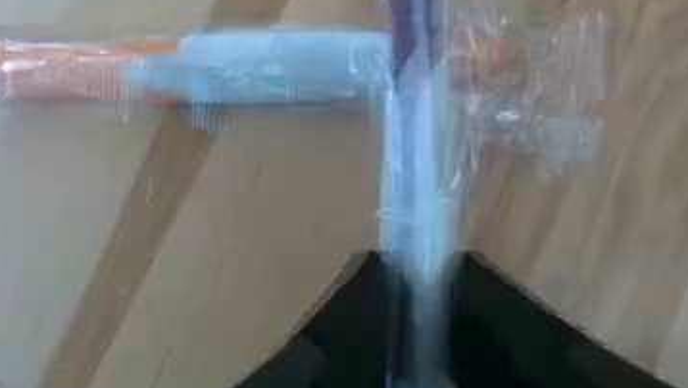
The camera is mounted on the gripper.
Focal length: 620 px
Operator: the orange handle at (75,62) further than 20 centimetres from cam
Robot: No.
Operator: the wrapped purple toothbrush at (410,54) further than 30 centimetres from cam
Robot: No.
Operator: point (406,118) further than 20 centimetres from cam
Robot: No.
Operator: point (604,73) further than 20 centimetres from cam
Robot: No.
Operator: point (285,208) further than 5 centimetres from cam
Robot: Yes.
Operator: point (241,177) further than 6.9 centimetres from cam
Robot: Yes.
